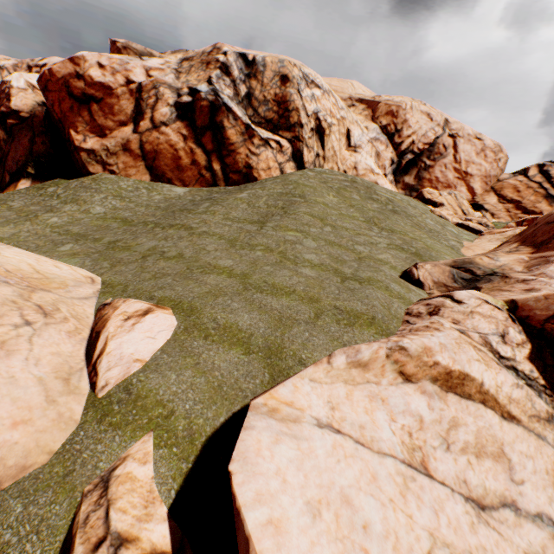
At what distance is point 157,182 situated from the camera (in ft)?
90.3

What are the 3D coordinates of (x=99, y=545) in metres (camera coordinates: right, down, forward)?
(-2.34, 3.53, 3.64)

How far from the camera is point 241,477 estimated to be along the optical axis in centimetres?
397

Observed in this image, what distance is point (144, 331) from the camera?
7.89 meters

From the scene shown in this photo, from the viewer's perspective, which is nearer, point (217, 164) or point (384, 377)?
point (384, 377)

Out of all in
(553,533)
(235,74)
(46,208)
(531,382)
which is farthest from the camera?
(235,74)

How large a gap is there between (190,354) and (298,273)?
20.0 feet

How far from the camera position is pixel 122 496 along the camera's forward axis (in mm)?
4262

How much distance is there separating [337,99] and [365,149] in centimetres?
902

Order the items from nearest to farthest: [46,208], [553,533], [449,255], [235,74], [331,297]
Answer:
[553,533]
[331,297]
[449,255]
[46,208]
[235,74]

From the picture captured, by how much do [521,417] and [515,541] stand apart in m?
2.81

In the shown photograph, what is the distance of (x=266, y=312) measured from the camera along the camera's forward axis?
9352 mm

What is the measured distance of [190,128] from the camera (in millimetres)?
26688

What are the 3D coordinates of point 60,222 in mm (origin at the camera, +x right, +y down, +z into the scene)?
(-14837, -3702, 18953)

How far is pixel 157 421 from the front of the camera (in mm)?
5691

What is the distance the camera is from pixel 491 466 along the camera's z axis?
568cm

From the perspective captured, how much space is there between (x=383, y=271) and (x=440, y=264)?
298 centimetres

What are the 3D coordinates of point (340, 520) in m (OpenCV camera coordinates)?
(0.88, 3.37, 3.83)

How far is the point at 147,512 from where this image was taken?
14.0 feet

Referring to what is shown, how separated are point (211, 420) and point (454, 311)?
27.3ft

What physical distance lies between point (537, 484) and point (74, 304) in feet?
42.9

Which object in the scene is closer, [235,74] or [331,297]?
[331,297]

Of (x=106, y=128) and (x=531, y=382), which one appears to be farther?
(x=106, y=128)
